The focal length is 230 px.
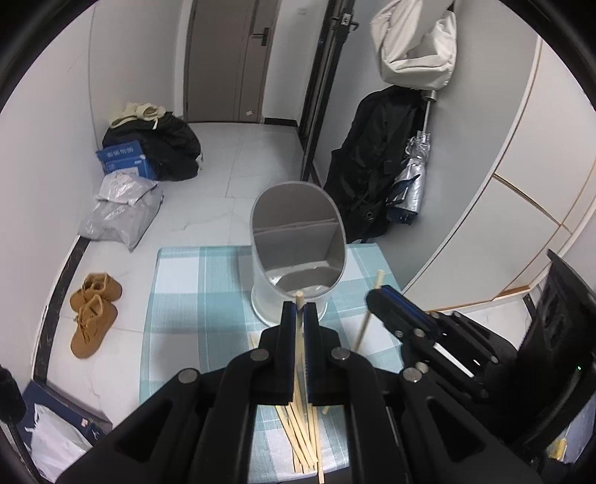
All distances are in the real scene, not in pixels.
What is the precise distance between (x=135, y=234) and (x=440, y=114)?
116.2cm

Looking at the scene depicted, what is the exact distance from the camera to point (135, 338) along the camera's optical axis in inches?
24.08

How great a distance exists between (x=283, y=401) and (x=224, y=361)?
25.7cm

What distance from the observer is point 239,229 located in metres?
1.052

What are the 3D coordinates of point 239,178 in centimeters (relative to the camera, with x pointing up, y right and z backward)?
(47.5, -36.6, -135.1)

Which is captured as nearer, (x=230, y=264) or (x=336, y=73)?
(x=230, y=264)

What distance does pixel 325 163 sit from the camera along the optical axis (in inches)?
47.22

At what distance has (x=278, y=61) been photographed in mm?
1653

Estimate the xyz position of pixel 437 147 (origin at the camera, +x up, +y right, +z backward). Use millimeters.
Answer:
(248, 324, -418)

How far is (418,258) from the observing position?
51.5 centimetres

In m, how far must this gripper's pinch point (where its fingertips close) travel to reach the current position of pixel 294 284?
0.133

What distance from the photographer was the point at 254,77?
69.63 inches

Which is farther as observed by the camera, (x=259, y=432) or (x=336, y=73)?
(x=336, y=73)

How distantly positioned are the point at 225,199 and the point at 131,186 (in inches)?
20.89

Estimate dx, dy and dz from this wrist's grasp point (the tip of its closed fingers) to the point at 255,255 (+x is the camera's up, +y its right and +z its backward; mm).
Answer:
(33, -44, -108)

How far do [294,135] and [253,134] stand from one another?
41.2cm

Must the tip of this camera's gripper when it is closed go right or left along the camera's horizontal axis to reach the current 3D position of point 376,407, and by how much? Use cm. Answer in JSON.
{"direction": "right", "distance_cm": 2.1}

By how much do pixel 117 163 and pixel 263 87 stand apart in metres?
1.685

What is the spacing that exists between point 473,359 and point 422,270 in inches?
17.08

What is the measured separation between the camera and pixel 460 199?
1.225ft

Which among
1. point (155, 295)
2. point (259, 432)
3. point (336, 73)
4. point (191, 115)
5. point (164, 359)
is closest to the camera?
point (259, 432)

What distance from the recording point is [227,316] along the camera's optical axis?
0.325m

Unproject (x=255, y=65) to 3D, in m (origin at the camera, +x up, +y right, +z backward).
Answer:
(1.855, -0.414, -1.662)

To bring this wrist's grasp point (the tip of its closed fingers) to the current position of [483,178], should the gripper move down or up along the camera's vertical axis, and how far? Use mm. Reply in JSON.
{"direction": "up", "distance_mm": 176}

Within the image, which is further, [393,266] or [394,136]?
[393,266]

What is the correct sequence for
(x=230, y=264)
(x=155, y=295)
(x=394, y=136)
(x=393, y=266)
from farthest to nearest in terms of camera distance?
(x=393, y=266) > (x=394, y=136) > (x=230, y=264) > (x=155, y=295)

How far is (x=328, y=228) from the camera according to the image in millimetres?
281
